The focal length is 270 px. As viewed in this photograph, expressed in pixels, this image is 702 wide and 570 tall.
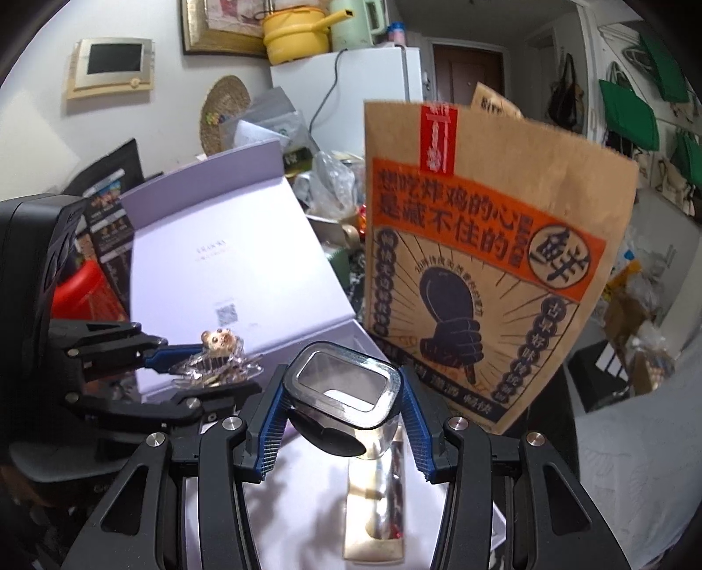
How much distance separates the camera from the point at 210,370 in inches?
5.72

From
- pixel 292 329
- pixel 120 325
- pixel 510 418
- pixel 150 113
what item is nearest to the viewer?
pixel 120 325

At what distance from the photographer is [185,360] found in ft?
0.47

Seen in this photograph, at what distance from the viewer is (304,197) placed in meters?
0.37

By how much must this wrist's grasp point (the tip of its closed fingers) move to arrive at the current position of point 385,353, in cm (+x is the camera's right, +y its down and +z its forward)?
(3.5, 1.2, 11.1)

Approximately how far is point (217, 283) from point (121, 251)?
0.650 ft

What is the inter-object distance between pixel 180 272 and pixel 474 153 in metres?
0.28

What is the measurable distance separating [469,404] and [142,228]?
1.382ft

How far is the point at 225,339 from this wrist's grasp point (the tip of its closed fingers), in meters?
0.08

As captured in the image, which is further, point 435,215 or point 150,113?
point 150,113

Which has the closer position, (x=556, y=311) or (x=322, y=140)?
(x=556, y=311)

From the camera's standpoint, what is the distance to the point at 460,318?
0.16 m

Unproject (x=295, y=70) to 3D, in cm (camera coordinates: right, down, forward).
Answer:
(-17.0, -77.0, 65.4)

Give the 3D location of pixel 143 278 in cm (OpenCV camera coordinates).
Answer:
(-22.8, -2.4, 24.3)

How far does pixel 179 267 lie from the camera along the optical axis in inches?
9.95

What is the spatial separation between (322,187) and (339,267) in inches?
5.12

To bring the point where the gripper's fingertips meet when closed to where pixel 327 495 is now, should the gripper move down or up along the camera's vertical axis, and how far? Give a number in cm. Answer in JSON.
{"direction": "down", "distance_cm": 11.8}

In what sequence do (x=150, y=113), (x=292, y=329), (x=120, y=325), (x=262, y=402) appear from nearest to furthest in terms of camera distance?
(x=262, y=402), (x=120, y=325), (x=292, y=329), (x=150, y=113)

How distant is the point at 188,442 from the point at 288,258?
21.9 cm

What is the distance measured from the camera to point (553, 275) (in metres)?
0.10

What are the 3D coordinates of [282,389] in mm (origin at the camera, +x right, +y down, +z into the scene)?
(-24, 34, 97)

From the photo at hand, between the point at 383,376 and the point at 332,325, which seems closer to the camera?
the point at 383,376

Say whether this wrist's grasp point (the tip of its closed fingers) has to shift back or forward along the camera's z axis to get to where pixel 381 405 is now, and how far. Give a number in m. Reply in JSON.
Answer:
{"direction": "back", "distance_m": 0.041}

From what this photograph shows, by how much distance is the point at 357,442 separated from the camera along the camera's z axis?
0.09m

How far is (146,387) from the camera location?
7.60 inches

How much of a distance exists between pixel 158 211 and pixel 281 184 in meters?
0.17

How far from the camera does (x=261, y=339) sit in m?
0.23
